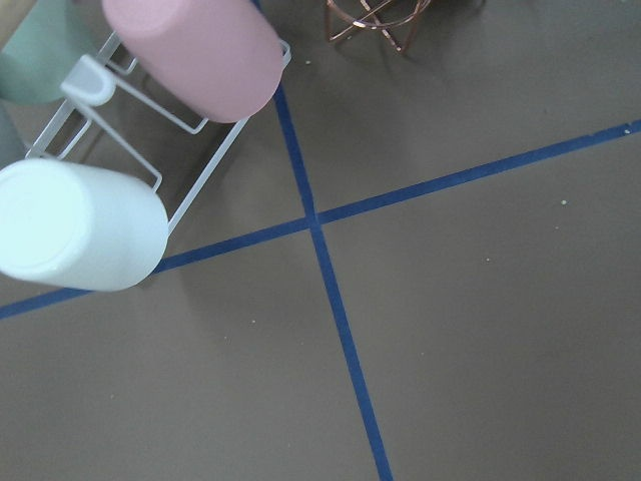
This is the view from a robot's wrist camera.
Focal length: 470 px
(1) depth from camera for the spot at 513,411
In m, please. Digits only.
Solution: 0.36
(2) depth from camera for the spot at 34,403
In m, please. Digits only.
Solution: 0.37
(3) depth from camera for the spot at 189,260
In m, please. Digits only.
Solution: 0.38
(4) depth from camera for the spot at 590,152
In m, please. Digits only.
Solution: 0.38
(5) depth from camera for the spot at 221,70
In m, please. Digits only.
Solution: 0.27
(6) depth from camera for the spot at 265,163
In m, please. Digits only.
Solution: 0.38
